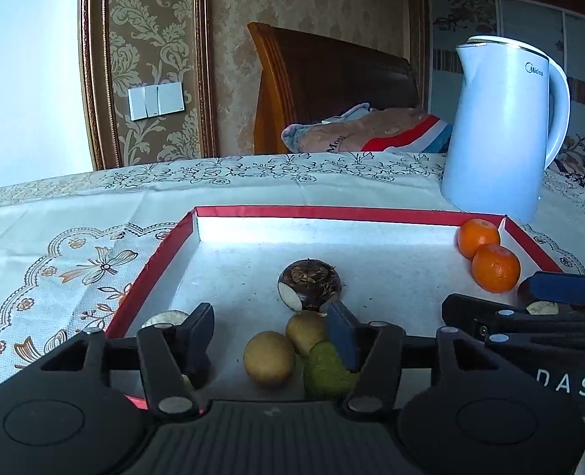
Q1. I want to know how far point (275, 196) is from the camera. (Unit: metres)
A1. 0.398 metres

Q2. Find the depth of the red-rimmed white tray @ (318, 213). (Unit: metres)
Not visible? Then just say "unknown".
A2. 0.287 metres

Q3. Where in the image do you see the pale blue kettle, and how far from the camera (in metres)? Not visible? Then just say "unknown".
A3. (504, 135), 0.319 metres

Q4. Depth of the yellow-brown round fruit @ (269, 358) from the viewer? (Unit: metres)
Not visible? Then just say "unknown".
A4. 0.157 metres

